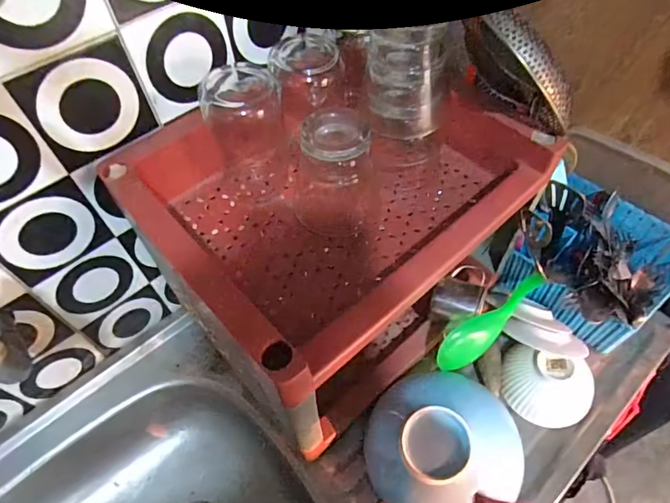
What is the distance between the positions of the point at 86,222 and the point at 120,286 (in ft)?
0.363

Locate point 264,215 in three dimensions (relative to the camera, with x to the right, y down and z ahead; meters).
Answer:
(-0.075, -0.038, 0.471)

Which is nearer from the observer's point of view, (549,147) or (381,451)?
(549,147)

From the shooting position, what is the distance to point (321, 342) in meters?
0.378

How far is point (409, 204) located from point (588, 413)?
1.113 feet

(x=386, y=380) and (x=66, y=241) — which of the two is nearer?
(x=66, y=241)

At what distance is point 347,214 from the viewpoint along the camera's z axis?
0.471 m

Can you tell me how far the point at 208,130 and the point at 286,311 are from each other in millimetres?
219

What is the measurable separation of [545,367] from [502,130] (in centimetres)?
28.1

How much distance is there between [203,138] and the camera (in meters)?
0.477

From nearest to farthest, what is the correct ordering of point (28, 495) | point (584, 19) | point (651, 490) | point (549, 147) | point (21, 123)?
point (21, 123), point (549, 147), point (584, 19), point (28, 495), point (651, 490)

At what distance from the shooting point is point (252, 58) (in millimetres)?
466

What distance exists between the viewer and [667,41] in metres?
0.425

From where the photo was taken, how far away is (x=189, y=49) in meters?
0.422

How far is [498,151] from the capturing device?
45.6 centimetres

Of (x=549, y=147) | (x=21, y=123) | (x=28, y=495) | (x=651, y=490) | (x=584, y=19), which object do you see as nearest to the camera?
(x=21, y=123)

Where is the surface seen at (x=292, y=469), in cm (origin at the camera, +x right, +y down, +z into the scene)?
(-5.0, 25.8, 52.5)

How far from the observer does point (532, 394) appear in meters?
0.537

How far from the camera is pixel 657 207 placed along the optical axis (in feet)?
1.697

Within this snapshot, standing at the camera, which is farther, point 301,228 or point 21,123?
point 301,228

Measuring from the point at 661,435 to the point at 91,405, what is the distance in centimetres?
139.0

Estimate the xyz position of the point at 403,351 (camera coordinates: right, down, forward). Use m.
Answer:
(0.087, 0.127, 0.565)

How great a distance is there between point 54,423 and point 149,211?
14.41 inches
